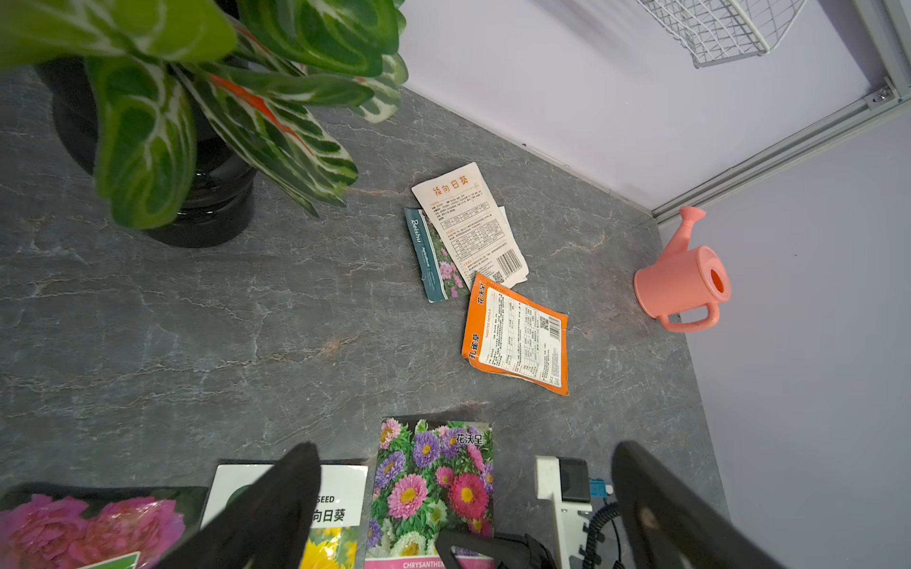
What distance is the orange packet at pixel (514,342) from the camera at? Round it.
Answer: approximately 0.42 metres
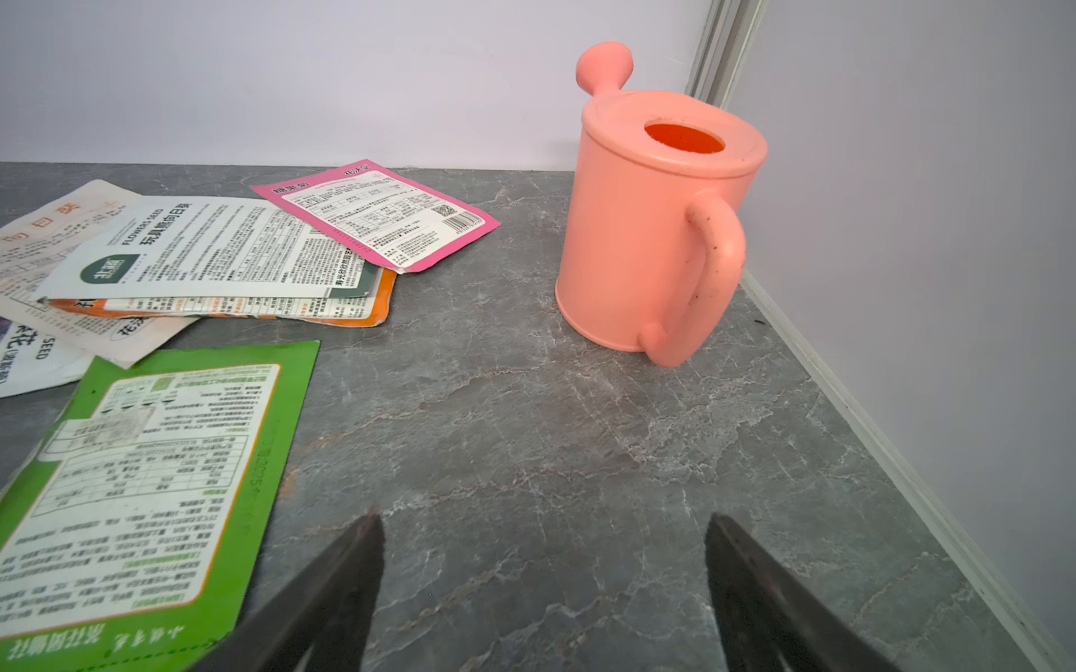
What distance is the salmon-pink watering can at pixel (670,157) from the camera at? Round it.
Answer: approximately 0.17 metres
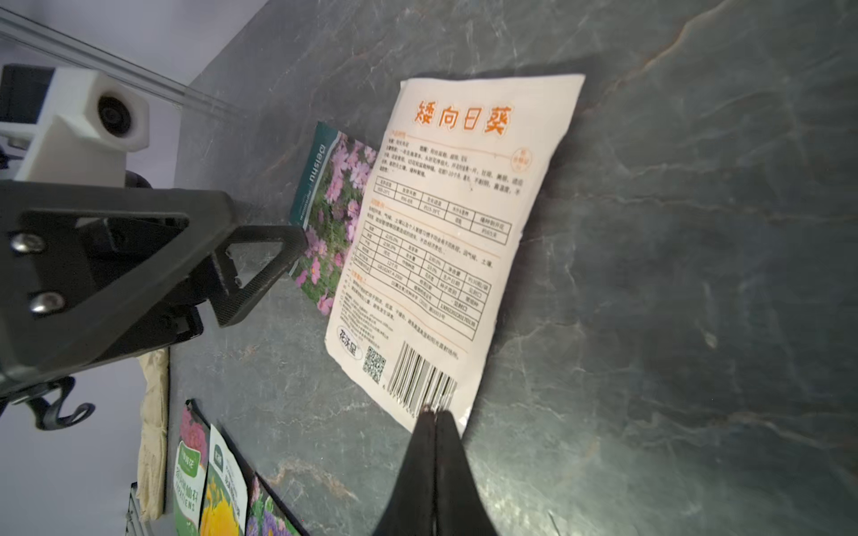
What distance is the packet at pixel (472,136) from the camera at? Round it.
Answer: approximately 0.14 metres
